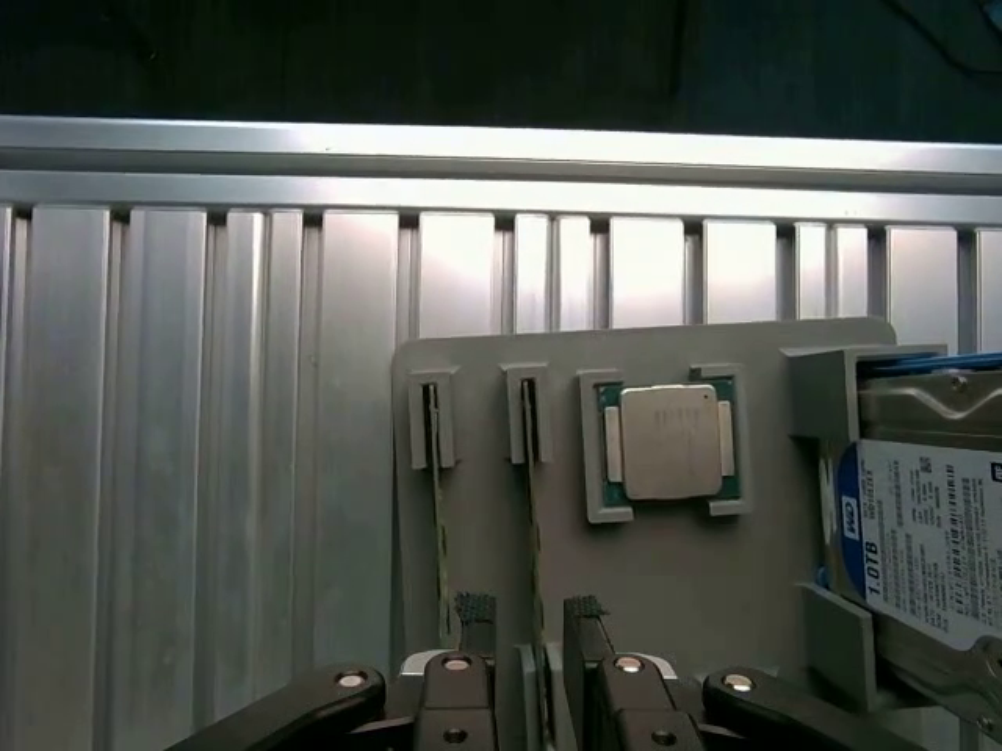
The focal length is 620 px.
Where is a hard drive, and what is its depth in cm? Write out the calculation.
Location: (916, 559)
Endpoints: (915, 363), (915, 687)
Span in pixels = 687 − 363 = 324 px
True span ≈ 10.4 cm
Distance = focal length × true span ÷ span in pixels = 620 × 10.4 ÷ 324 = 19.9 cm
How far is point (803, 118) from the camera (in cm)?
117.2
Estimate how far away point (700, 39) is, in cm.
117.0
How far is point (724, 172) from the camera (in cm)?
26.4
